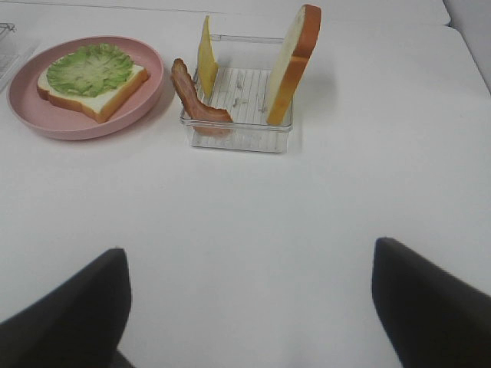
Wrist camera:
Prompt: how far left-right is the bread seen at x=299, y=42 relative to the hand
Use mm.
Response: 66 to the right

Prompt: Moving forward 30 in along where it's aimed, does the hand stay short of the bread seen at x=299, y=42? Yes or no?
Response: no

